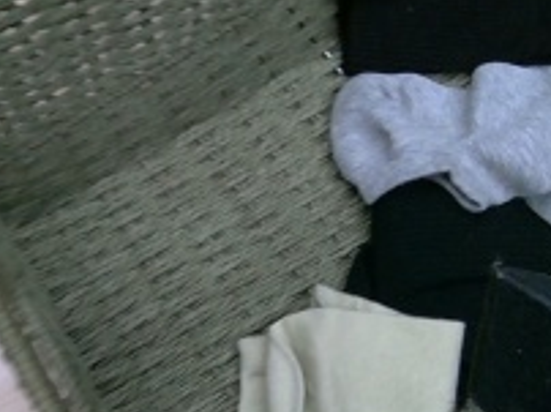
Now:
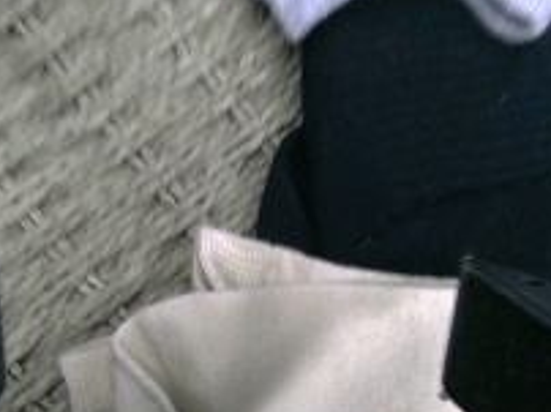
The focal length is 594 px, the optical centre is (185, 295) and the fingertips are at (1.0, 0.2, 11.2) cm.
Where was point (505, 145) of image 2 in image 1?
[473, 259]
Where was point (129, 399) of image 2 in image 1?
[275, 364]
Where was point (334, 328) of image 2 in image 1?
[383, 336]
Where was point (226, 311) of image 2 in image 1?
[328, 321]
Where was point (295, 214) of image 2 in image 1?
[365, 283]
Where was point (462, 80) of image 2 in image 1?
[450, 227]
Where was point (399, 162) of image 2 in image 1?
[418, 261]
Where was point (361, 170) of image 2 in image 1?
[399, 264]
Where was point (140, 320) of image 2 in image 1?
[285, 321]
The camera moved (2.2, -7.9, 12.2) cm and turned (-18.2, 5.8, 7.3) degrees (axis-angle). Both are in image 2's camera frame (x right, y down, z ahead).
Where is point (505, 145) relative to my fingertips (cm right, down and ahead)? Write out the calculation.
Same point in image 1: (473, 259)
Lens distortion: small
Without the rotation = (473, 259) rotated by (18.2, -5.8, -7.3) degrees = (402, 30)
Parallax in y = 30 - 145 = -115 px
Pixels from centre = 30 - 295 = -265 px
Depth = (focal length · move down - pixels from centre · move ahead) / parallax = (594 · (-7.9) - (-265) · 12.2) / (-115) = (-4692.6 - (-3233)) / (-115) = -1459.6 / (-115) = 12.7 cm
Right of the camera = (x - centre x) · depth / focal length = (505 - 185) · 12.7 / 594 = 6.8 cm
Down from the camera = (y - centre y) · depth / focal length = (145 - 295) · 12.7 / 594 = -3.2 cm
Offset = (right, down, depth) - fingertips = (6.8, -3.2, 12.7) - (1.0, 0.2, 11.2) = (5.8, -3.4, 1.5) cm
If I closed now, would that point be between the fingertips? no
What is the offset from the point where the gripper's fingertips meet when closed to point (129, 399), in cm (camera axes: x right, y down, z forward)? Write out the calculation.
Same point in image 1: (275, 364)
Lens distortion: small
Without the rotation = (275, 364) rotated by (18.2, -5.8, -7.3) degrees = (211, 166)
Parallax in y = 166 - 399 = -233 px
Pixels from centre = 166 - 295 = -129 px
Depth = (focal length · move down - pixels from centre · move ahead) / parallax = (594 · (-7.9) - (-129) · 12.2) / (-233) = (-4692.6 - (-1573.8)) / (-233) = -3118.8 / (-233) = 13.4 cm
Right of the camera = (x - centre x) · depth / focal length = (129 - 185) · 13.4 / 594 = -1.3 cm
Down from the camera = (y - centre y) · depth / focal length = (399 - 295) · 13.4 / 594 = 2.3 cm
Offset = (right, down, depth) - fingertips = (-1.3, 2.3, 13.4) - (1.0, 0.2, 11.2) = (-2.3, 2.1, 2.2) cm
If I closed now, would that point be between the fingertips? no
